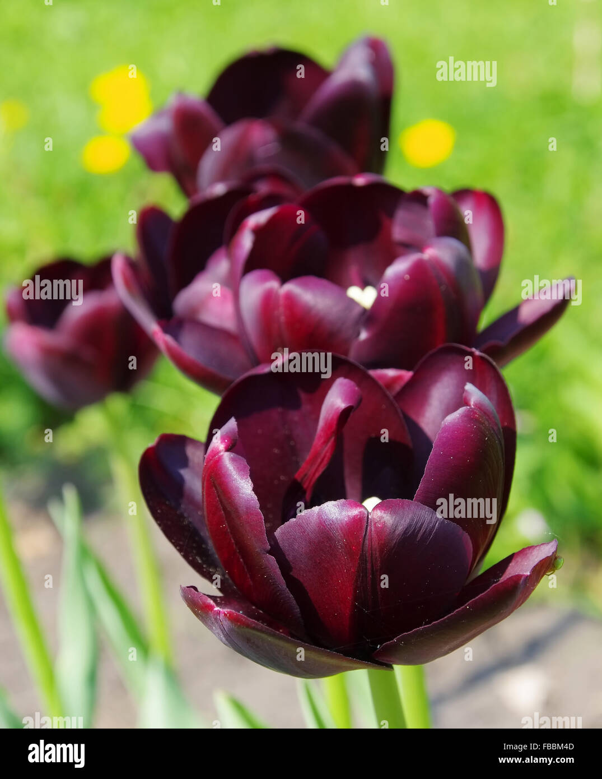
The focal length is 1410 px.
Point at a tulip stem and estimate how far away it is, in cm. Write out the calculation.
Location: (139, 538)
Endpoints: (109, 398), (169, 664)
Size in pixels = sqrt((169 - 109)^2 + (664 - 398)^2) = 273 px
Actual size: about 8.5 cm
Distance from the camera = focal length * actual size / size in pixels = 1410 * 8.5 / 273 = 43.9 cm
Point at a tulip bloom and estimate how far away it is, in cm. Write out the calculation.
Location: (325, 277)
Endpoints: (116, 281), (561, 296)
Size in pixels = sqrt((561 - 116)^2 + (296 - 281)^2) = 445 px
Actual size: about 10.3 cm
Distance from the camera = focal length * actual size / size in pixels = 1410 * 10.3 / 445 = 32.6 cm
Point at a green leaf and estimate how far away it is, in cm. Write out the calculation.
Location: (75, 620)
Endpoints: (68, 485), (84, 725)
Size in pixels = sqrt((84 - 68)^2 + (725 - 485)^2) = 241 px
Actual size: about 7.5 cm
Distance from the camera = focal length * actual size / size in pixels = 1410 * 7.5 / 241 = 43.9 cm
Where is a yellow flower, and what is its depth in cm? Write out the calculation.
Location: (121, 99)
Endpoints: (120, 134), (122, 65)
Size in pixels = sqrt((122 - 120)^2 + (134 - 65)^2) = 69 px
Actual size: about 3.8 cm
Distance from the camera = focal length * actual size / size in pixels = 1410 * 3.8 / 69 = 77.7 cm
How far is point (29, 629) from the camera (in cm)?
40.3
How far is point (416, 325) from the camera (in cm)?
31.4
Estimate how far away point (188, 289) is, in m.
0.340
